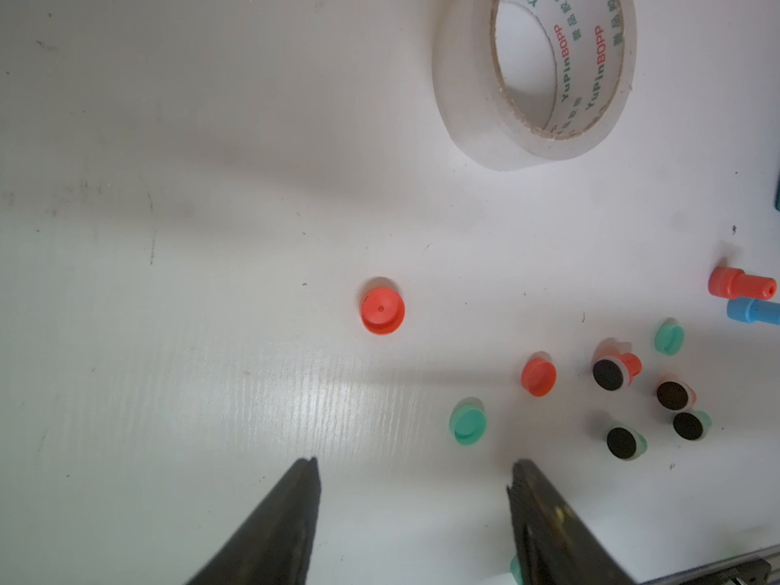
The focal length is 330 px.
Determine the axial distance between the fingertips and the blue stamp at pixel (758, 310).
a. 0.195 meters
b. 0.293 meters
a
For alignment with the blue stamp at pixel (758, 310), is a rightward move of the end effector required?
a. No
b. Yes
b
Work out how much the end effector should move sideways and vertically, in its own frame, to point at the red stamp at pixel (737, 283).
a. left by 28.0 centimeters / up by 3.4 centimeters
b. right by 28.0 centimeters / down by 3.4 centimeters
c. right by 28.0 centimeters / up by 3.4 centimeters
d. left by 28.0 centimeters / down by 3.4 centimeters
b
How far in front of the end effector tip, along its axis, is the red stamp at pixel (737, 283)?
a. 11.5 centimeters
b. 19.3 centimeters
b
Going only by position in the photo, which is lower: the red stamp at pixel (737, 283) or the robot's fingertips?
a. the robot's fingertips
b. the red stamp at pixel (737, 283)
a
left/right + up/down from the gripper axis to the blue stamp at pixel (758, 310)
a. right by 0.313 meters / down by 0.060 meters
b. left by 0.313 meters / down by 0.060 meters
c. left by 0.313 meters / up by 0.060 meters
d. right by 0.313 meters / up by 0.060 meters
a
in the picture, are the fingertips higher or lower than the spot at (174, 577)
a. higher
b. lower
a
